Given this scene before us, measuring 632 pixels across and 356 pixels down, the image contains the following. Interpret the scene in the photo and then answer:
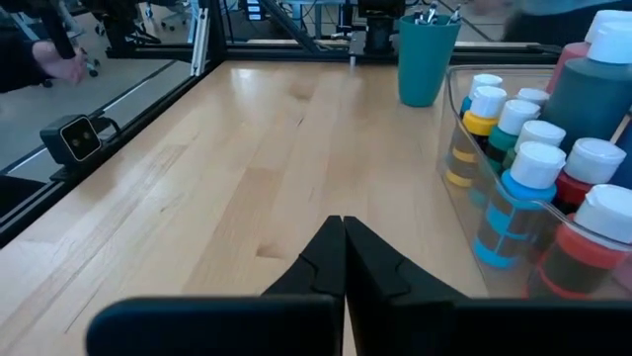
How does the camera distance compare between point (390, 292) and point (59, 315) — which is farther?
point (59, 315)

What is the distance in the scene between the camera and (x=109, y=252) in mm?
282

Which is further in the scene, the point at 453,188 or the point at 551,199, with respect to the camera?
the point at 453,188

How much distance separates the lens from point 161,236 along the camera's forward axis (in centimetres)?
29.6

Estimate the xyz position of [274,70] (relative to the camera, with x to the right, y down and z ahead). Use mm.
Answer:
(-83, -219, 669)

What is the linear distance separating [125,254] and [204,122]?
255mm

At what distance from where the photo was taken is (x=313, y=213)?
0.32 m

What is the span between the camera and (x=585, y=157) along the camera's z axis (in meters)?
0.21

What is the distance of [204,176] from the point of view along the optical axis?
1.219ft

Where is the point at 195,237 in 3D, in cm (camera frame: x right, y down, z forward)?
(-10.9, 5.7, 29.4)

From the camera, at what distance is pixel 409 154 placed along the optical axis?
399 millimetres

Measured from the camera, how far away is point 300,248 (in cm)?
28.2

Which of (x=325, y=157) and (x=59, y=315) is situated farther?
(x=325, y=157)

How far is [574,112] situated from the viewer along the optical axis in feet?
0.77

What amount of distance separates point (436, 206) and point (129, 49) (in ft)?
2.58

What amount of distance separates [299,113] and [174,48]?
45.2cm

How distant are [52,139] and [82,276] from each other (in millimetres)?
182
